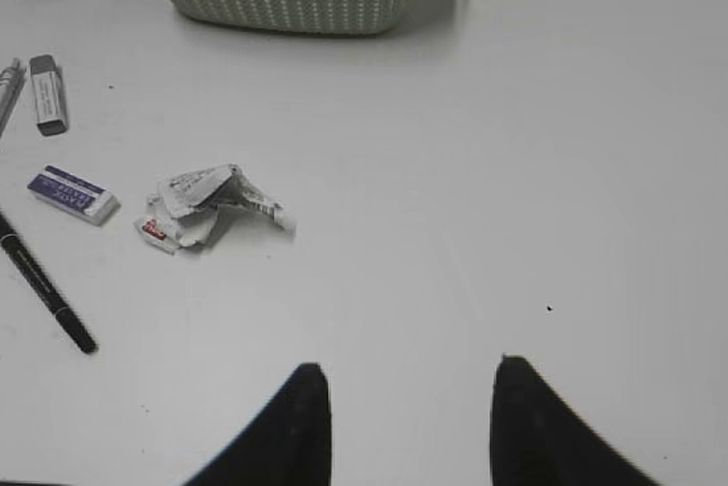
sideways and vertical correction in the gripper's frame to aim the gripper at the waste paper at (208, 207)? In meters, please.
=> Left by 0.112 meters / down by 0.044 meters
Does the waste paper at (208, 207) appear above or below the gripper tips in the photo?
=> Above
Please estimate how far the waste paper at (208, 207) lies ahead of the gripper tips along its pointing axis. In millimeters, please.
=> 255 millimeters
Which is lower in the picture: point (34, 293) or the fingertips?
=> The fingertips
